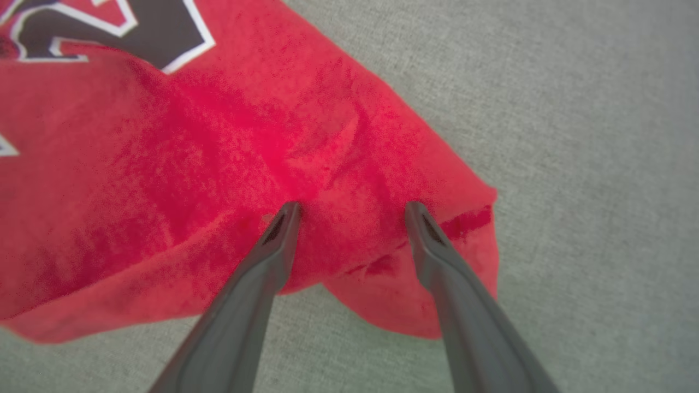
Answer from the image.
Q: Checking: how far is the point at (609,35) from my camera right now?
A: 148 mm
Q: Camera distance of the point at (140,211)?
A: 113 mm
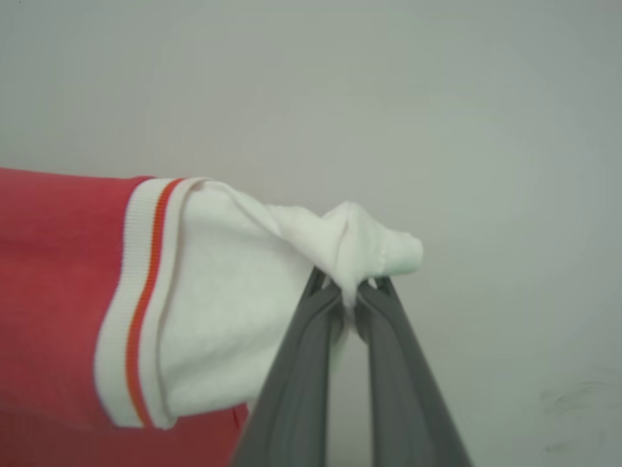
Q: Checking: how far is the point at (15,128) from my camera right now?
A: 343 mm
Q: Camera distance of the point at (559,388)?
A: 366 mm
